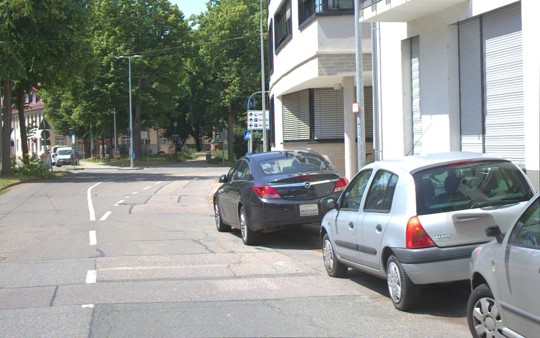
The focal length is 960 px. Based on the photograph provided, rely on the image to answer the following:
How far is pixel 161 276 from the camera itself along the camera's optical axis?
1207 centimetres

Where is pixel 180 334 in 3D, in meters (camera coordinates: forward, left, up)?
(8.40, 0.76, -1.46)

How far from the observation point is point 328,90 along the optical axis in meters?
32.0

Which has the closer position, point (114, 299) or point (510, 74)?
point (114, 299)

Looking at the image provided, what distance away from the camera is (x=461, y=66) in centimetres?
1632

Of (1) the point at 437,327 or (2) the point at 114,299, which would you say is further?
(2) the point at 114,299

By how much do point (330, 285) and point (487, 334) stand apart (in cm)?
416

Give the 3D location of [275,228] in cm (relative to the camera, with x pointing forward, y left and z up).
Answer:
(1509, -11, -97)

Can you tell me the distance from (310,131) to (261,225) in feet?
61.1

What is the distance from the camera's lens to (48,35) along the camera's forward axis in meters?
51.1

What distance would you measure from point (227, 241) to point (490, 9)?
5.92 meters

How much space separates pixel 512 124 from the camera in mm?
14616

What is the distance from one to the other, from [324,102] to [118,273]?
20.2m

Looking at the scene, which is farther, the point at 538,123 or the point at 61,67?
the point at 61,67

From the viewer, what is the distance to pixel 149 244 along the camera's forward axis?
1626cm

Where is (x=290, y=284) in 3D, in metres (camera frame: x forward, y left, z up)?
(11.16, -0.26, -1.37)

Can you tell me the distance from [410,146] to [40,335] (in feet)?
38.5

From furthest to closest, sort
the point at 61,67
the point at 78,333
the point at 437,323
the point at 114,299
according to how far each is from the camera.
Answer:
the point at 61,67 → the point at 114,299 → the point at 437,323 → the point at 78,333

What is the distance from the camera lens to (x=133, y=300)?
10194 millimetres

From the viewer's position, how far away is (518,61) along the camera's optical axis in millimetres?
14397

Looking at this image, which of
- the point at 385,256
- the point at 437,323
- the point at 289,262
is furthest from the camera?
the point at 289,262

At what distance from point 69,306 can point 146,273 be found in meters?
2.59

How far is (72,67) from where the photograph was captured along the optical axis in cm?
5205
